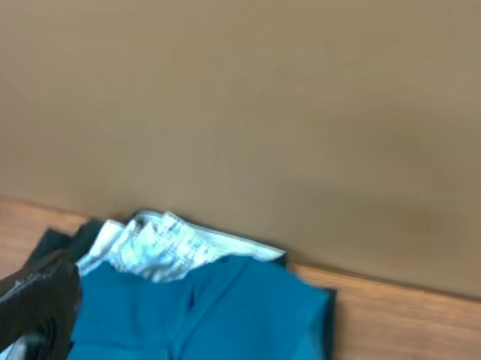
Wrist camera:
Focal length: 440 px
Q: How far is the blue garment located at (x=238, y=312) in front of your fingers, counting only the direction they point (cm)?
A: Approximately 17 cm.
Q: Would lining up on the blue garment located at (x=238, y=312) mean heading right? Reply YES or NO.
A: NO.
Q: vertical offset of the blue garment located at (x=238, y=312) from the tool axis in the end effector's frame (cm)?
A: Down: 21 cm.
